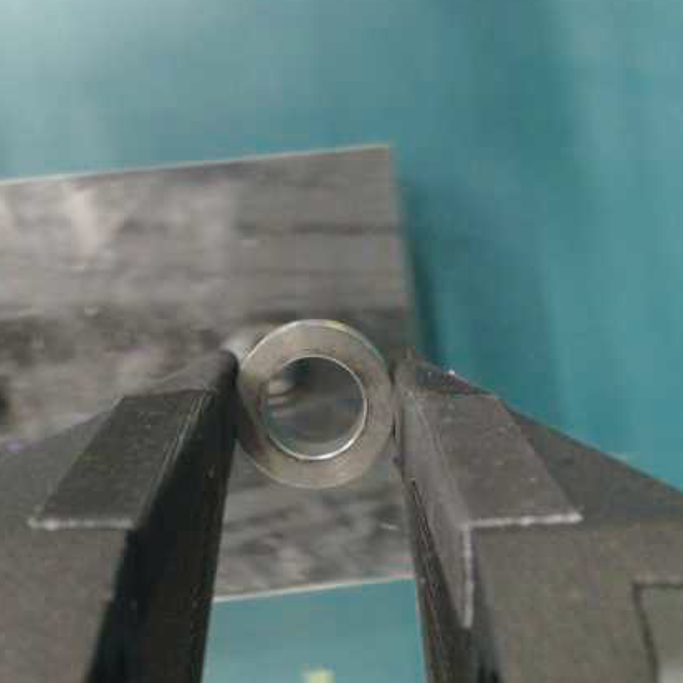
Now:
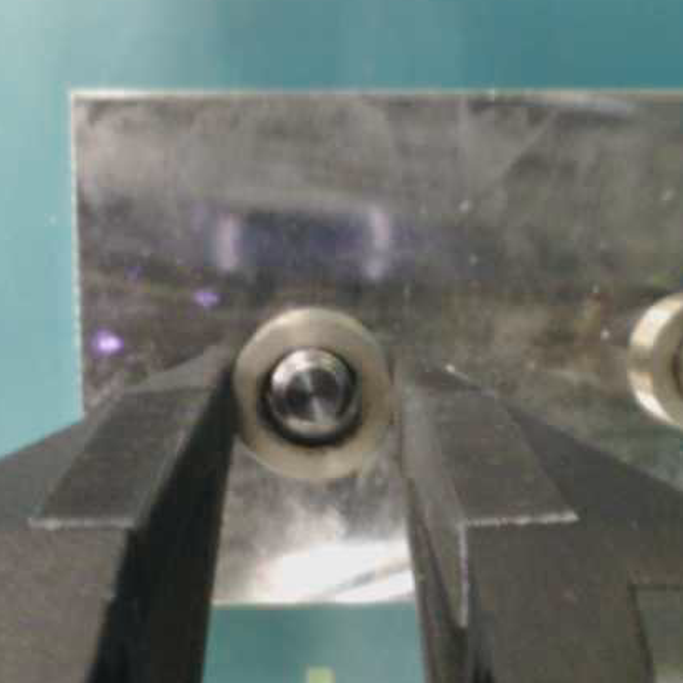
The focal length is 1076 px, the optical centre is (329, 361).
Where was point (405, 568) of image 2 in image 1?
hidden
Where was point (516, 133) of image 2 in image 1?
[116, 202]
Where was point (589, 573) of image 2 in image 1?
on the gripper
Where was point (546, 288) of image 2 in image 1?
[156, 329]
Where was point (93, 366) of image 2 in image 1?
out of view
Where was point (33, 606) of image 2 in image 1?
on the gripper
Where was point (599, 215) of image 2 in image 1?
[194, 264]
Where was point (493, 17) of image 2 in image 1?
[119, 123]
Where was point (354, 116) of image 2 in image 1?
out of view
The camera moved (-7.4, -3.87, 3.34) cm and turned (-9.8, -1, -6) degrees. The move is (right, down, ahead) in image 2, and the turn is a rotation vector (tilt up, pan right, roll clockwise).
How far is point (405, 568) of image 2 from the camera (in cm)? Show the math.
Match in image 1: hidden, so can't triangulate
Depth by eye ≈ 21.3 cm
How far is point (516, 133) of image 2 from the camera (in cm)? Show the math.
Match in image 1: (116, 202)
Lens distortion: small
Corrected for the turn = (116, 202) rotated by (9.8, 1, 6) degrees = (155, -13)
Shift in x = 155 - 516 = -361 px
Pixels from centre = 155 - 329 = -174 px
Depth = (focal length · move right - pixels from centre · move ahead) / shift = (1076 · (-7.4) - (-174) · 3.34) / (-361) = (-7962.4 - (-581.16)) / (-361) = -7381.24 / (-361) = 20.4 cm
